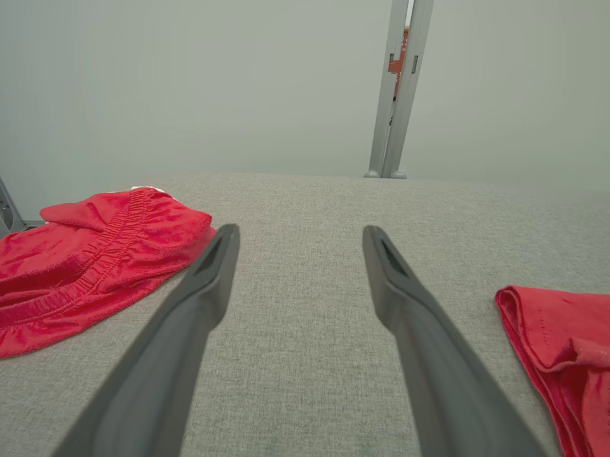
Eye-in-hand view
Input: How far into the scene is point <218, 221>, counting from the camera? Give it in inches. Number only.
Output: 13.0
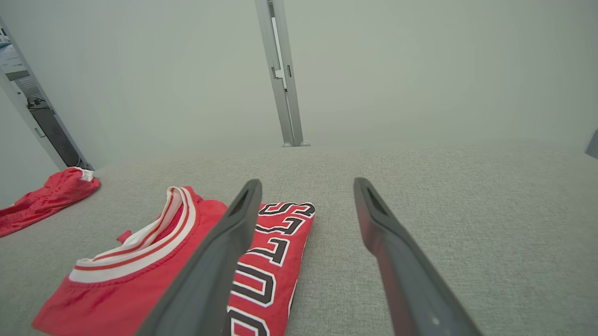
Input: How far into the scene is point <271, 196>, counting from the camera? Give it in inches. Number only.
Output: 13.1
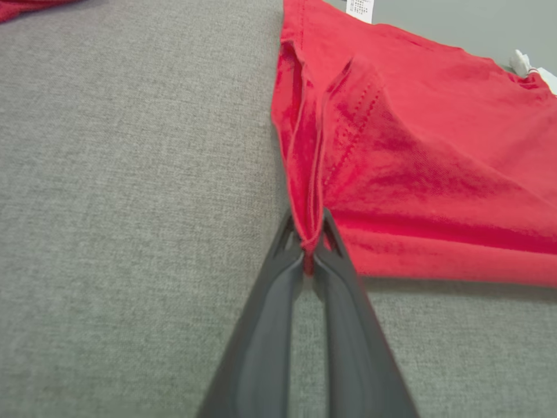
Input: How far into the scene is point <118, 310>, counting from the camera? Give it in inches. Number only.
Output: 4.1
